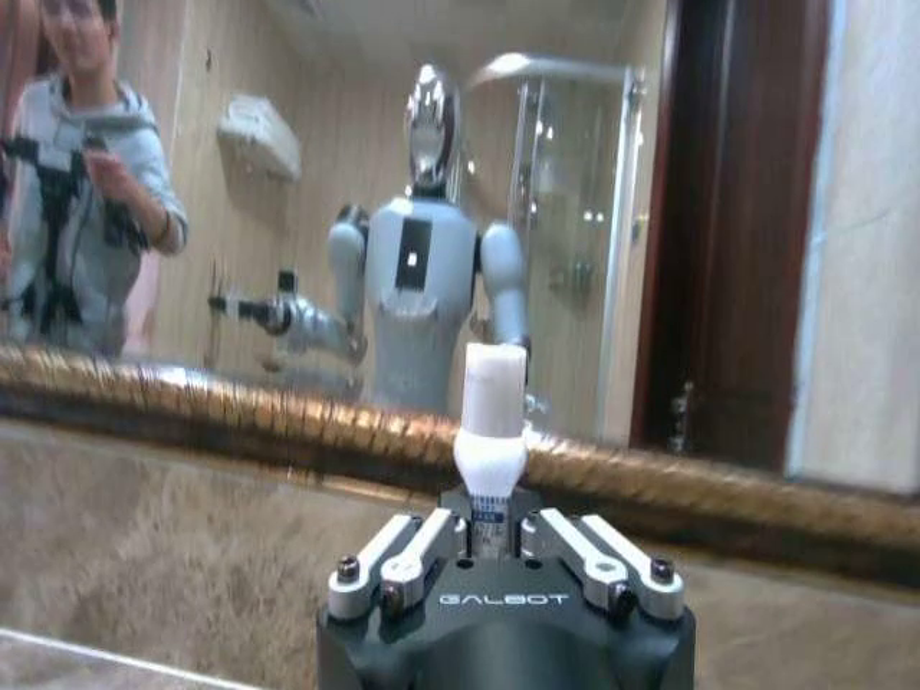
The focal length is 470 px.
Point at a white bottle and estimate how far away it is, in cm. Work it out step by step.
Position in the image: (490, 449)
Opposite edges: (454, 450), (525, 450)
Size in the image = 525 − 454 = 71 px
Physical size ≈ 3.1 cm
Distance = focal length × physical size / size in the image = 470 × 3.1 / 71 = 20.5 cm
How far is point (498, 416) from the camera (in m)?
0.203
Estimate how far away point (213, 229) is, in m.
2.277
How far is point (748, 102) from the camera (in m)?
1.188
